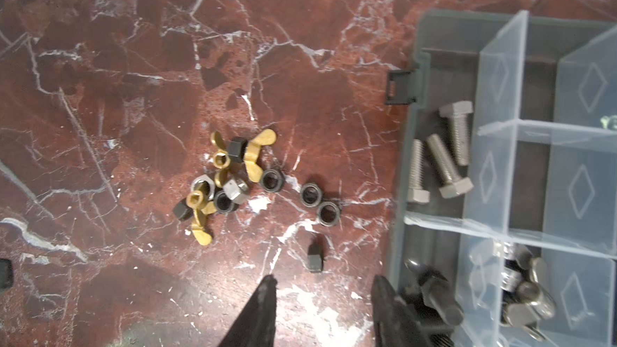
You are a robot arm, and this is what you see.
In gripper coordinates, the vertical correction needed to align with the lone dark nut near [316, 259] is 80 mm down.
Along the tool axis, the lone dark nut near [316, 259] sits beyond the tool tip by 79 mm.
